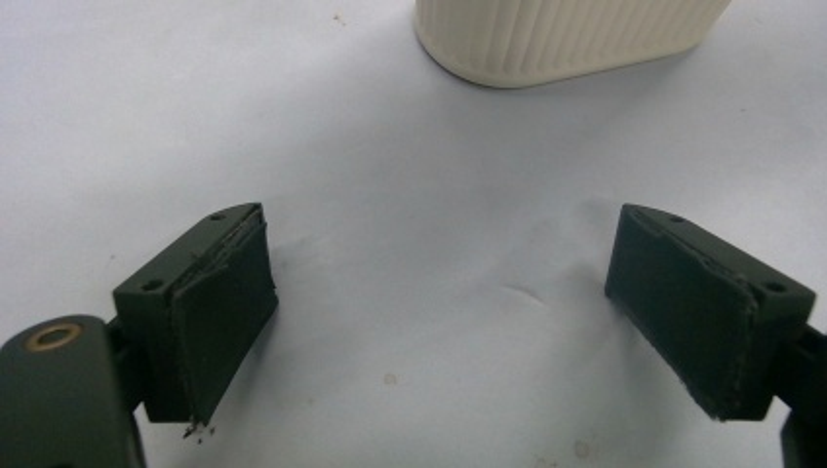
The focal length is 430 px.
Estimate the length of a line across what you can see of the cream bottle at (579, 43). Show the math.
True size ≈ 8.7 cm
Opposite edges: (422, 43), (697, 43)
Apparent size = 697 − 422 = 275 px
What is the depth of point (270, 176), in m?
0.12
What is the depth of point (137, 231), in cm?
10.8
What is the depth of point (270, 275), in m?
0.10
